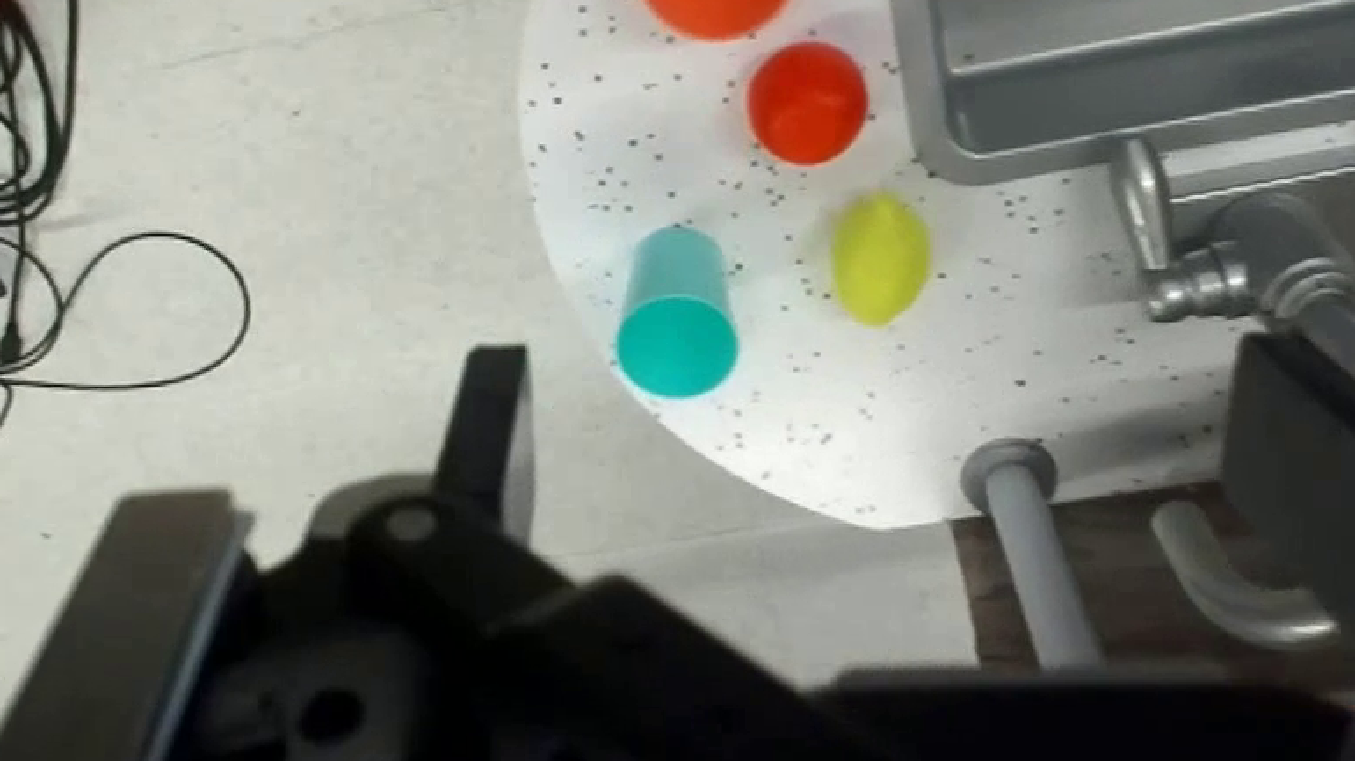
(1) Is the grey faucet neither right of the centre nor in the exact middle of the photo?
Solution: No.
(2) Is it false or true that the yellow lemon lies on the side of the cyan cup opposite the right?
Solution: False.
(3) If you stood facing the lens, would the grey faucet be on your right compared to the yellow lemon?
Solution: No.
